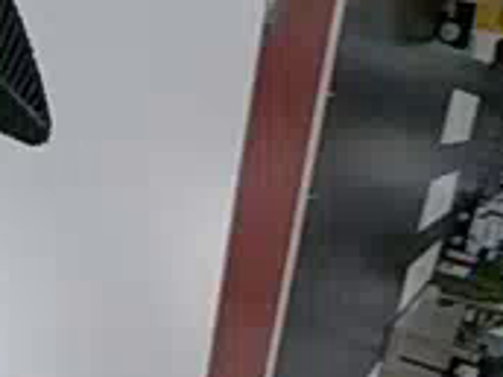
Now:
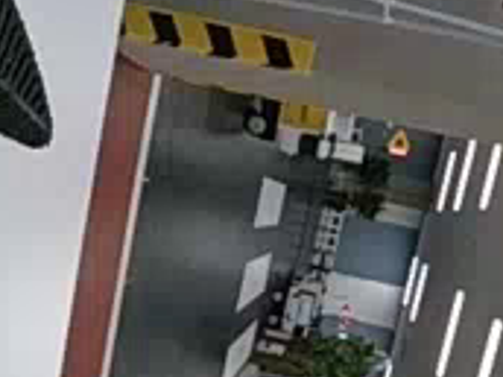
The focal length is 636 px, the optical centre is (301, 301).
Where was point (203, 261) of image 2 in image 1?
[386, 179]
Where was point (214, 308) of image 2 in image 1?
[395, 227]
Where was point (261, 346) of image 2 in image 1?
[443, 267]
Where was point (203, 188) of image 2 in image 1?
[388, 102]
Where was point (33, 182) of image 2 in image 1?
[187, 100]
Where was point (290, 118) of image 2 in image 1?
[487, 22]
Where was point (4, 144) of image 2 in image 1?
[156, 61]
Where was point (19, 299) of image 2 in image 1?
[175, 219]
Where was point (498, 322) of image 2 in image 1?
out of view
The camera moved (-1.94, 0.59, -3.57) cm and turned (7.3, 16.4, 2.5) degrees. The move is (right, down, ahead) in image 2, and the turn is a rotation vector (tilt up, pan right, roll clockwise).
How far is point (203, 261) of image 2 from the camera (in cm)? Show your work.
Match in image 1: (386, 179)
Lens distortion: small
Without the rotation = (386, 179) rotated by (-7.3, -16.4, -2.5) degrees = (199, 262)
Shift in x = 199 - 203 = -4 px, too small to triangulate
Depth by eye ≈ 493.7 cm
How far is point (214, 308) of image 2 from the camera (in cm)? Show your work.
Match in image 1: (395, 227)
Lens distortion: small
Without the rotation = (395, 227) rotated by (-7.3, -16.4, -2.5) degrees = (210, 309)
Shift in x = 210 - 214 = -4 px, too small to triangulate
Depth by eye ≈ 573.0 cm
